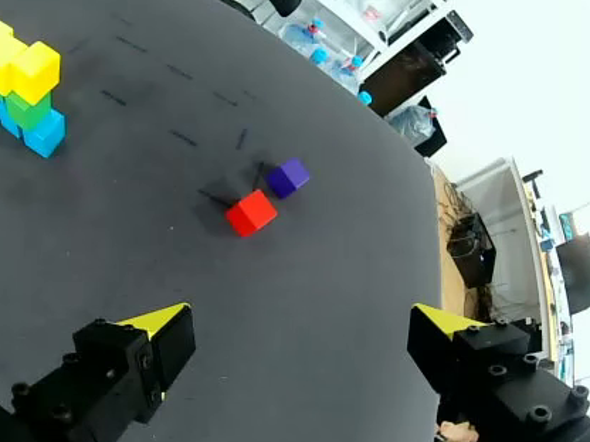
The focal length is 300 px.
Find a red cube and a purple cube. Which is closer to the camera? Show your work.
Red cube: pixel (254, 210), depth ≈ 26.7 cm
Purple cube: pixel (285, 179), depth ≈ 31.3 cm
Depths: 26.7 < 31.3
Closer to the camera: red cube
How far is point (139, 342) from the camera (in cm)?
6.3
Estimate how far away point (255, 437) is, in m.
0.203
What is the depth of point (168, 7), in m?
0.331
